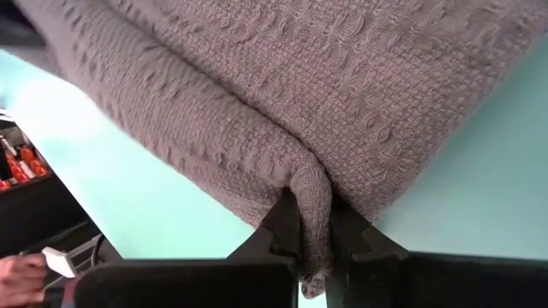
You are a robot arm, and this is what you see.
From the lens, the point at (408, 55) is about 9 cm away.
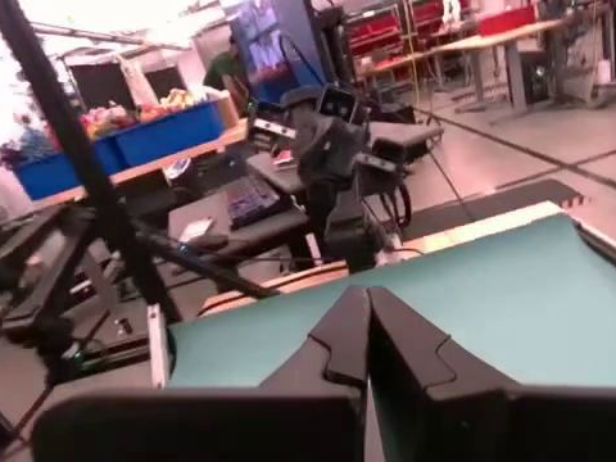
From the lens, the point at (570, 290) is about 65 cm away.
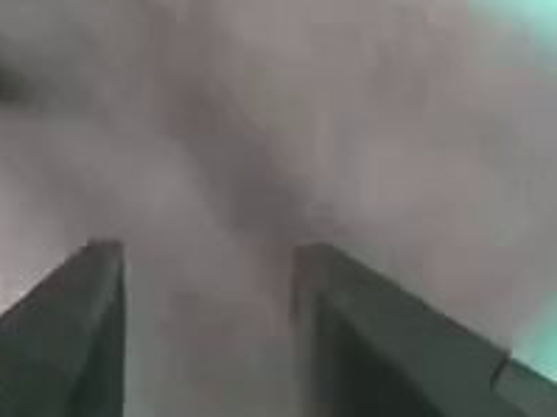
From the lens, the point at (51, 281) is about 9 cm away.
